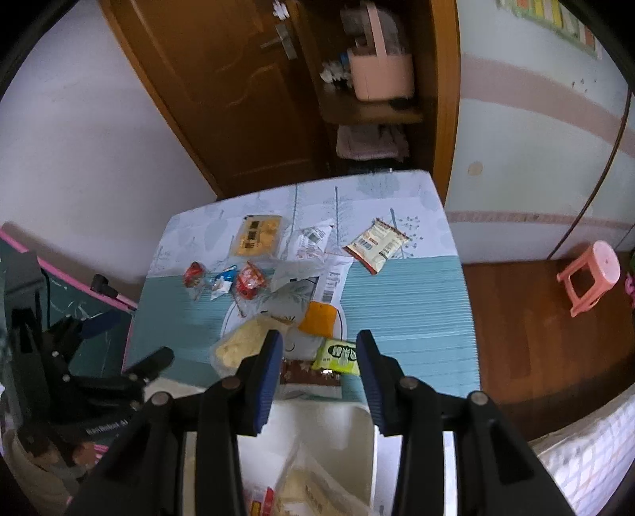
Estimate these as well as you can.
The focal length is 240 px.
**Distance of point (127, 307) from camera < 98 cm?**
Yes.

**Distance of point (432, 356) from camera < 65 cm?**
Yes.

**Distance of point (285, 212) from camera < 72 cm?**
Yes.

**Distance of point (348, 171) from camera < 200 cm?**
Yes.

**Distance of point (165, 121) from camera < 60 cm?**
No.

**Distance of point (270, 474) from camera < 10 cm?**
No.

